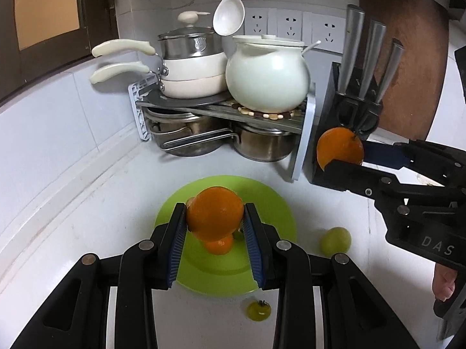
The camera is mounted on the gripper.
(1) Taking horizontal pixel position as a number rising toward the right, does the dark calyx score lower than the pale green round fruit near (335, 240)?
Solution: yes
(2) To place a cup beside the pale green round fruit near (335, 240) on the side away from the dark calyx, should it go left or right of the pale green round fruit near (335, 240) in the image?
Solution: right
